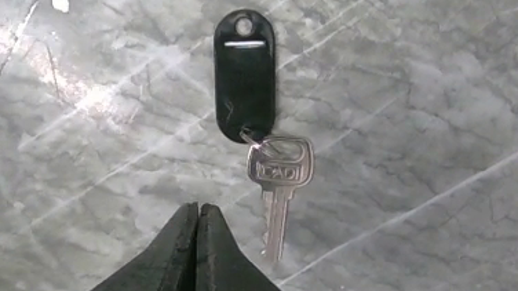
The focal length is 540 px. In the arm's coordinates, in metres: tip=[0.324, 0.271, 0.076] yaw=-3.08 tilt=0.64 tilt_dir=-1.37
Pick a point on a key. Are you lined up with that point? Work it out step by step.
Key: at (281, 159)
Going straight down, the gripper lands at: (221, 157)
Gap right in the image ~ 0.023 m
Gap up in the image ~ 0.000 m
Image right, in the arm's axes = (cos(yaw), sin(yaw)) = (cos(-3.08), sin(-3.08)) = (-0.998, -0.062)
Image up, in the arm's axes = (-sin(yaw), cos(yaw)) = (0.062, -0.998)
Move = gap right * image right + gap up * image up = 0.023 * (-0.998, -0.062) + 0.000 * (0.062, -0.998) = (-0.023, -0.001) m
New position = tip + move = (0.324, 0.271) + (-0.023, -0.001) = (0.301, 0.270) m
Distance to move = sqrt((-0.023)**2 + (-0.001)**2) = 0.023 m
Lined up (within 0.02 m)? 0.023 >= 0.02, so no
